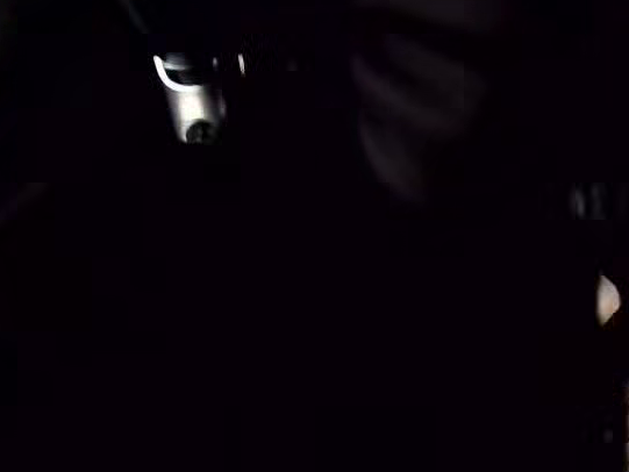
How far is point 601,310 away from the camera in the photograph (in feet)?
0.193

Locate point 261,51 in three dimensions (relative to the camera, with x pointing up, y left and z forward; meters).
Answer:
(0.030, 0.009, 0.061)

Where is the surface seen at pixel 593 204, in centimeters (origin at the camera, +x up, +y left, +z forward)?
(0.5, -4.6, 5.9)

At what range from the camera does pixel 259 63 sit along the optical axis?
62 millimetres

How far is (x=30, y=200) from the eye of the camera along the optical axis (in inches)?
2.88

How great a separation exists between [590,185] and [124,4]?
73 millimetres

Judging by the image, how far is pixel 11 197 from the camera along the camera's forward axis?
7.2 centimetres

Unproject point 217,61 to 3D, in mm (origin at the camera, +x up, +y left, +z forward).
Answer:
(28, 15, 60)

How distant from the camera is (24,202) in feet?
0.239

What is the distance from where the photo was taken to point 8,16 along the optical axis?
0.227 feet

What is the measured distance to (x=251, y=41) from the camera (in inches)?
2.38

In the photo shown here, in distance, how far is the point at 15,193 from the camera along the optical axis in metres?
0.072

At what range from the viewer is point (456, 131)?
60 mm
